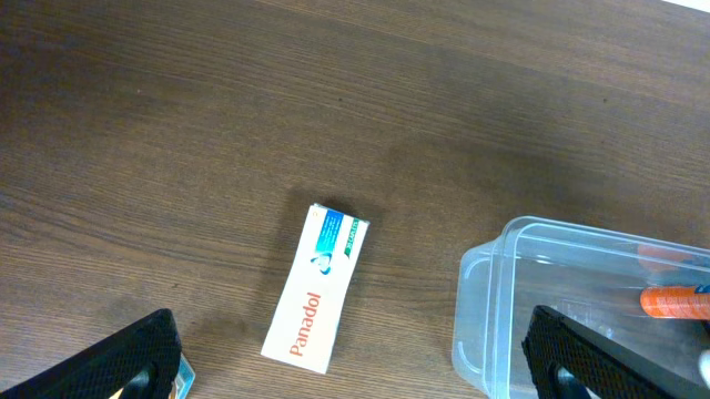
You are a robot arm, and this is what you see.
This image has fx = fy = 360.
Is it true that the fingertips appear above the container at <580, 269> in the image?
No.
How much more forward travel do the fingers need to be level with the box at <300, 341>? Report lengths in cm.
That'd be 12.5 cm.
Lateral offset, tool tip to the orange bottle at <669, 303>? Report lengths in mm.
Probably 275 mm right.
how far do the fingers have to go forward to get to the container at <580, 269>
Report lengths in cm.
Close to 21.1 cm.
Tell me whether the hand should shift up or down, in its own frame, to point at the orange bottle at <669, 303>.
It's down.
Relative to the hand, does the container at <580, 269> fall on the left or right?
Right, no doubt.
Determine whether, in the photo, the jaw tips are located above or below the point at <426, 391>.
In the photo, the jaw tips are above the point at <426, 391>.
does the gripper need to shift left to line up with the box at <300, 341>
yes
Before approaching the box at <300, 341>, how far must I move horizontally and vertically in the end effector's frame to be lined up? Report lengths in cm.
In the gripper's frame, pointing the fingers straight at the box at <300, 341> calls for a shift of 4.2 cm left and 14.3 cm down.
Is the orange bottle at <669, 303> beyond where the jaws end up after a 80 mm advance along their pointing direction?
yes
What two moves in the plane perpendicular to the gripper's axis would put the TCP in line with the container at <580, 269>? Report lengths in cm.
Move the gripper 21.7 cm right and 14.0 cm down.
